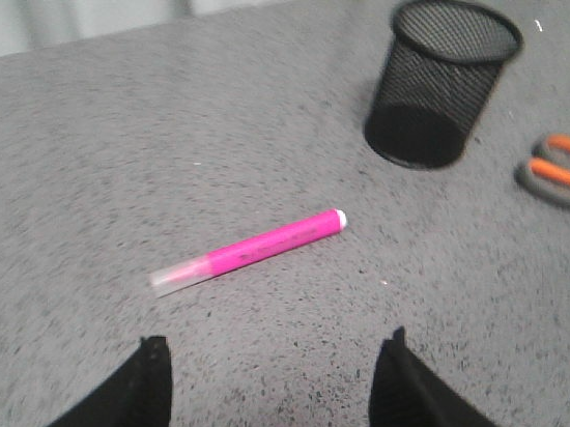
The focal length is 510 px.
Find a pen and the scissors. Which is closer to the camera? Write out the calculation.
Pen: at (249, 251), depth ≈ 31.4 cm
Scissors: at (564, 173), depth ≈ 37.8 cm
Depths: 31.4 < 37.8
Closer: pen
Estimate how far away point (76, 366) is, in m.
0.272
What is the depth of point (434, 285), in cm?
32.1
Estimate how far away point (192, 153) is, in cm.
38.4
